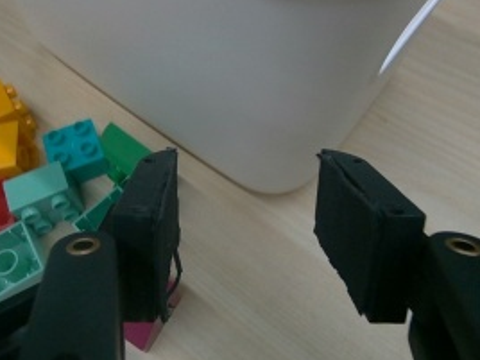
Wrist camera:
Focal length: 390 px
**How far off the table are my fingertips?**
11.3 cm

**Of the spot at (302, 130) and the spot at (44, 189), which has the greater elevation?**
the spot at (302, 130)

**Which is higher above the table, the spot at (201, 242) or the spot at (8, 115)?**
the spot at (8, 115)

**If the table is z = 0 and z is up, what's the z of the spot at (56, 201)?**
2.9 cm

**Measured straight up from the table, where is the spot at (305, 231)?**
0.0 cm

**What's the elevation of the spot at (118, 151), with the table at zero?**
3.1 cm

